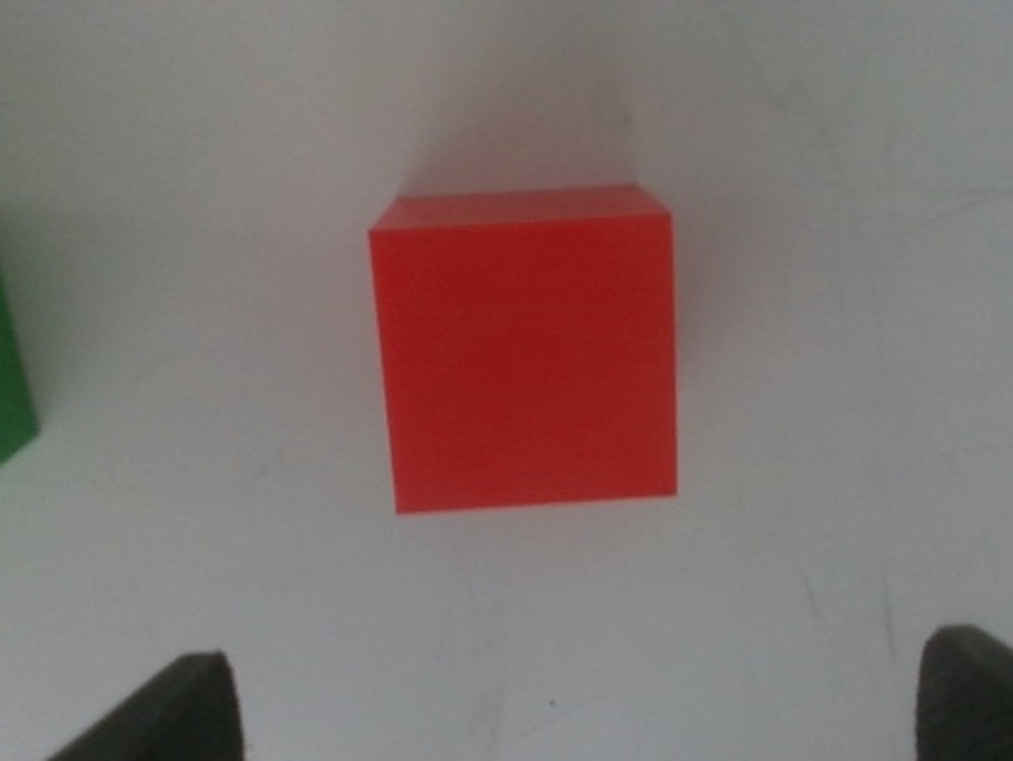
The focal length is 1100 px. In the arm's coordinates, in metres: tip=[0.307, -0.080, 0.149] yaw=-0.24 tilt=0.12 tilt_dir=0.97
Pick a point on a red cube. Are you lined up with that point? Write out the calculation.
Red cube: at (522, 277)
Where the gripper would land: (564, 504)
Error right in the image ≈ -0.004 m
Error up in the image ≈ 0.038 m
Image right, in the arm's axes = (cos(yaw), sin(yaw)) = (cos(-0.24), sin(-0.24)) = (0.971, -0.238)
Image up, in the arm's axes = (-sin(yaw), cos(yaw)) = (0.238, 0.971)
Move = error right * image right + error up * image up = -0.004 * (0.971, -0.238) + 0.038 * (0.238, 0.971) = (0.005, 0.038) m
Target = tip + move = (0.307, -0.080) + (0.005, 0.038) = (0.312, -0.042) m
Length of the move = sqrt(0.005^2 + 0.038^2) = 0.038 m
Lined up (within 0.02 m)? 0.038 >= 0.02, so no
